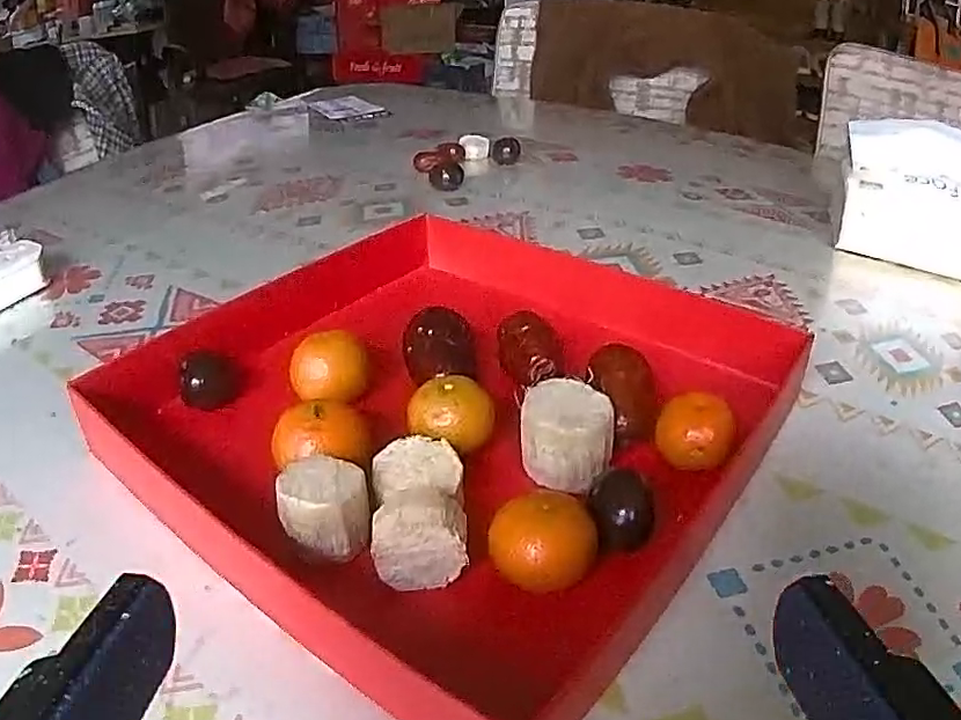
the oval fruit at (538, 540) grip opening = 3.3cm
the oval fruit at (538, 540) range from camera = 20.8cm
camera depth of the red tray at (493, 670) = 19.6cm
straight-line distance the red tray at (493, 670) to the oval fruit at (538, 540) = 4.1cm
